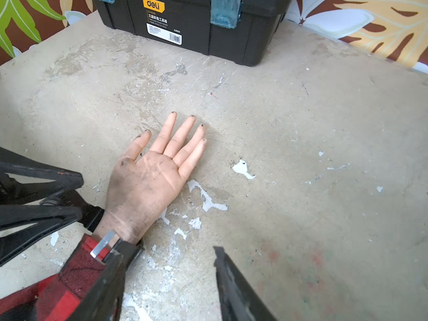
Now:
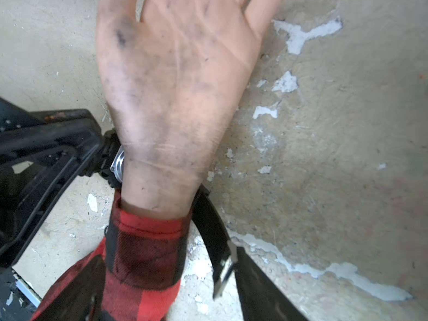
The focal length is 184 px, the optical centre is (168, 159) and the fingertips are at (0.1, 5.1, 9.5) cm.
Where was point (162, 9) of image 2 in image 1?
[145, 160]
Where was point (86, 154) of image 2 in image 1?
[67, 221]
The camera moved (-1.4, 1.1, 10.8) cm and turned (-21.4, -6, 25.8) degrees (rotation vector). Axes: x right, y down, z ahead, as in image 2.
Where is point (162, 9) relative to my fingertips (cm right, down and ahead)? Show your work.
In image 1: (145, 160)
Lens distortion: small, but non-square pixels can throw off triangulation
Depth ≈ 9.2 cm
Right of the camera ≈ -0.3 cm
Down from the camera ≈ -7.0 cm
Offset = (right, down, depth) - fingertips = (-0.3, -7.0, 9.2) - (0.1, 5.1, 9.5) = (-0.4, -12.1, -0.3) cm
Between the fingers? no
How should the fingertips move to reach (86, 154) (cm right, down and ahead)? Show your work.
In image 1: (67, 221)
Lens distortion: small, but non-square pixels can throw off triangulation
Depth ≈ 8.9 cm
Right of the camera = (x - centre x) × depth / focal length = (86 - 168) × 8.9 / 184 = -4.0 cm
Down from the camera = (y - centre y) × depth / focal length = (154 - 159) × 8.9 / 184 = -0.2 cm
Offset = (right, down, depth) - fingertips = (-4.0, -0.2, 8.9) - (0.1, 5.1, 9.5) = (-4.1, -5.3, -0.6) cm
Between the fingers? no
